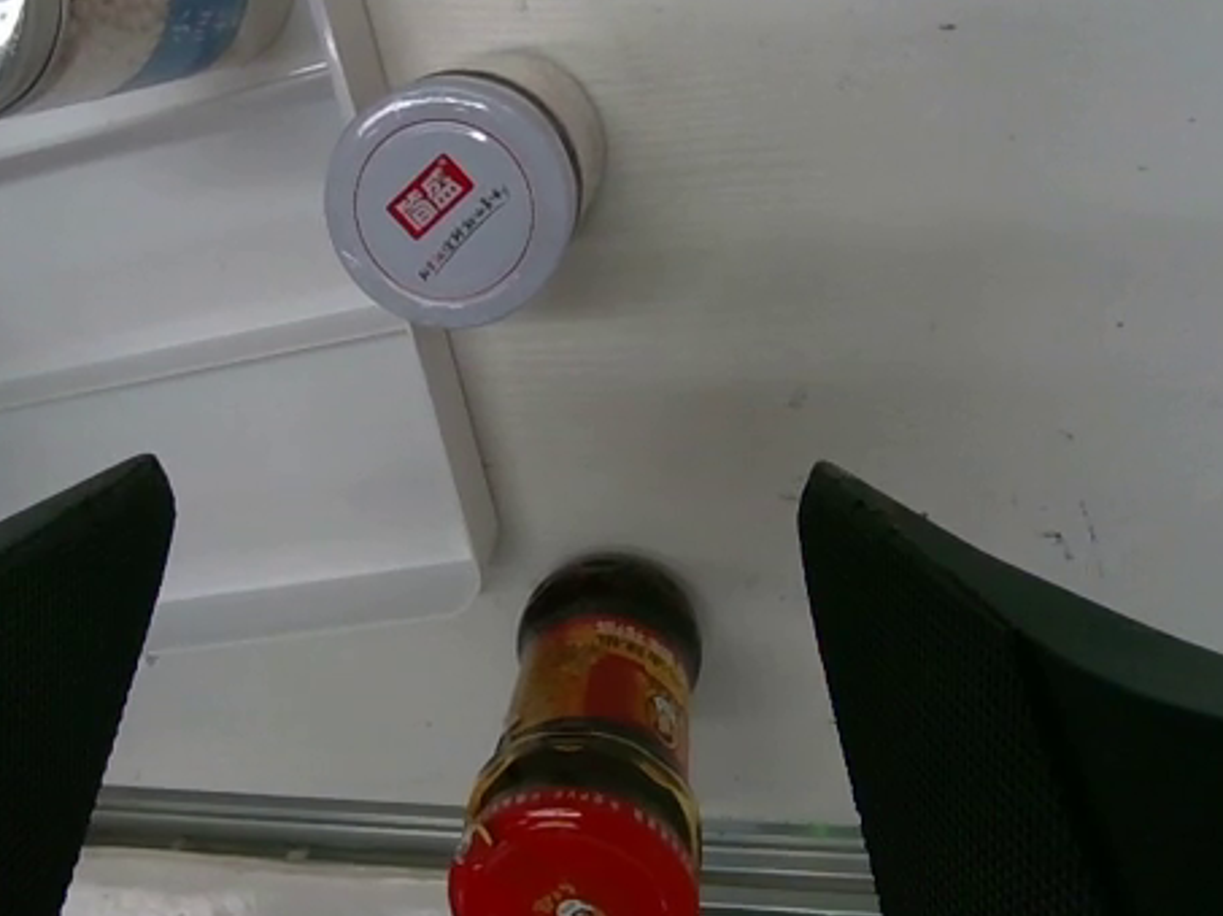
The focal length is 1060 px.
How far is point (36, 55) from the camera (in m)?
0.203
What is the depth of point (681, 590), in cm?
38.8
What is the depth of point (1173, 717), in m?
0.062
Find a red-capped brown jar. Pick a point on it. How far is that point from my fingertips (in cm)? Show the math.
Where the fingertips would meet: at (482, 482), depth ≈ 14.9 cm
Red-capped brown jar: at (576, 863), depth ≈ 26.6 cm
Ahead = object depth - fingertip depth = 26.6 - 14.9 = 11.7 cm
Right of the fingertips ≈ 1.9 cm
Down from the fingertips ≈ 11.0 cm
Straight-line distance = √(ahead² + right² + down²) = √(11.7² + 1.9² + 11.0²) = 16.2 cm
